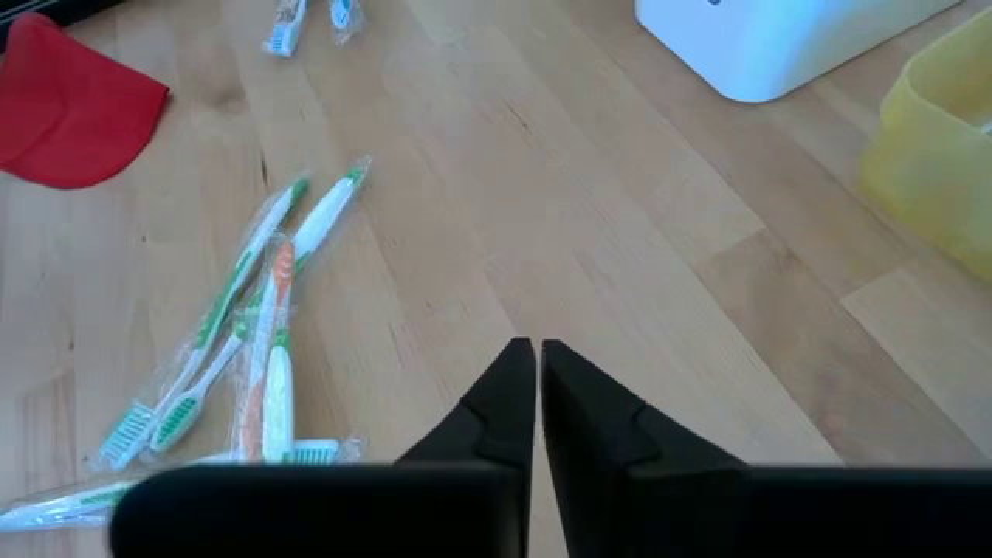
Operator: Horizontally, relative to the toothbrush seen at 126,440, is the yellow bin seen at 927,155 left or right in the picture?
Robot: Right
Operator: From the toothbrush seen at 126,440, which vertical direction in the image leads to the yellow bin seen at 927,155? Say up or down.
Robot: Up
